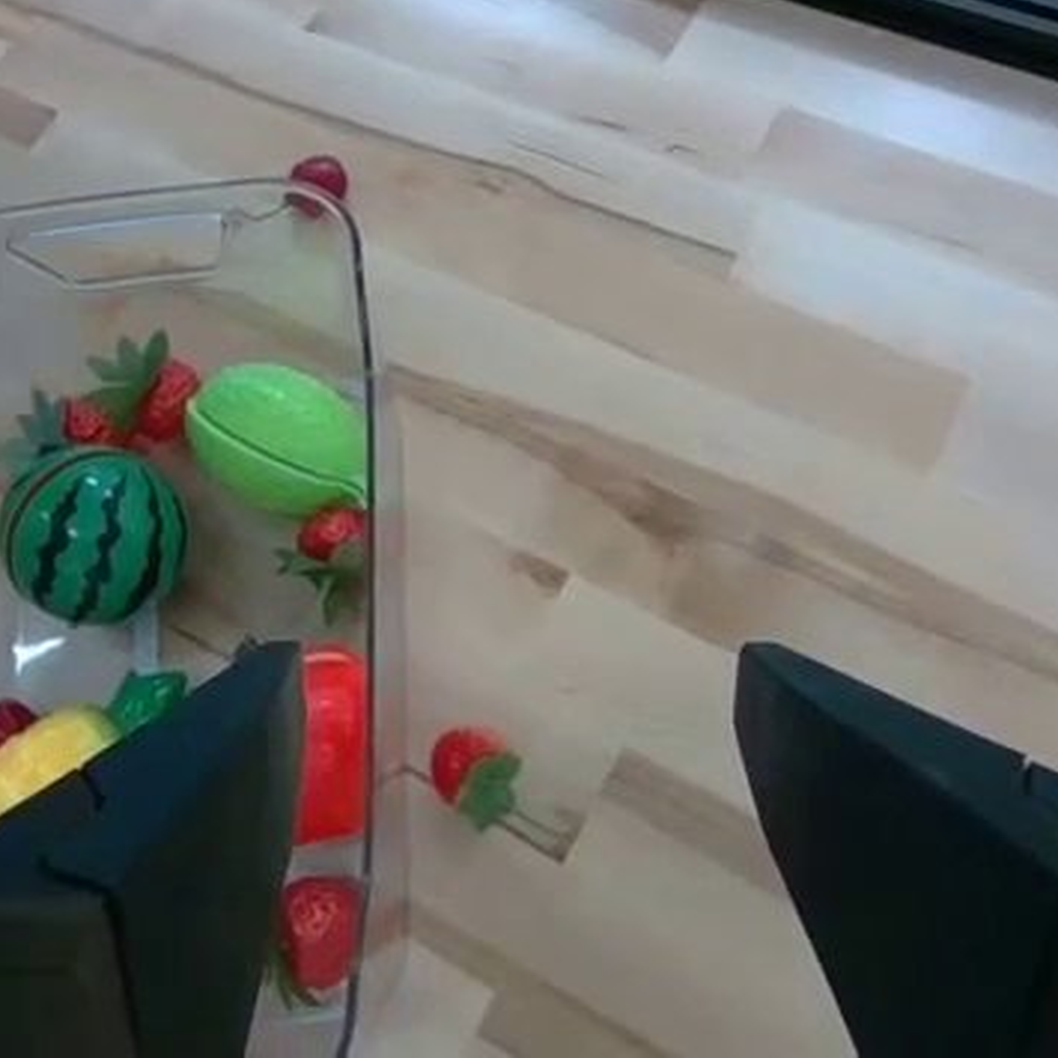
| the green fruit @ column 275, row 433 aperture needed | 6 cm |
